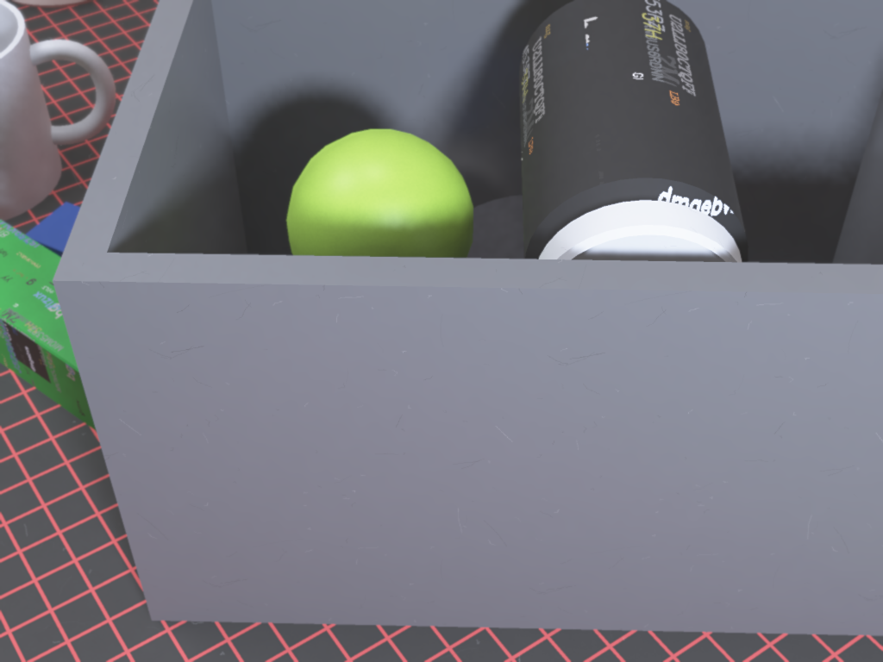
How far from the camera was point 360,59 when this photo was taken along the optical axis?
509 millimetres

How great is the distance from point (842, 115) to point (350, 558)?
0.914 feet

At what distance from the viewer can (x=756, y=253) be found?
575mm

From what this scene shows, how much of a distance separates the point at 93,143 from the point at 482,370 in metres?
0.397

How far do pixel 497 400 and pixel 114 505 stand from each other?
203 mm

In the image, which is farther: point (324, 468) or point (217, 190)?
point (217, 190)

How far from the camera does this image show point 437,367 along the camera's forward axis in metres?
0.366

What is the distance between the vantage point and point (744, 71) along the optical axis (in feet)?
1.668

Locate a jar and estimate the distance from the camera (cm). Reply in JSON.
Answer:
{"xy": [624, 139], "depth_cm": 38.2}

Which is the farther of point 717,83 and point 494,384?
point 717,83

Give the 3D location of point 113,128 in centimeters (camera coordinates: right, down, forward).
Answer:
(-10.6, -6.6, 39.9)

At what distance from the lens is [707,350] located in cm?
35.8

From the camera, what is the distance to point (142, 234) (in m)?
0.393

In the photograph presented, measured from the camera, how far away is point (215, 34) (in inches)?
19.69

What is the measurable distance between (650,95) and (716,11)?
0.372 feet

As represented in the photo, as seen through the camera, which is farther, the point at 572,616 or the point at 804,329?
the point at 572,616

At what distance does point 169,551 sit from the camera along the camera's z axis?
43.2 centimetres

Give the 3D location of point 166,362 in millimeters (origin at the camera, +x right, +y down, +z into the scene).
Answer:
(-82, 9, 367)
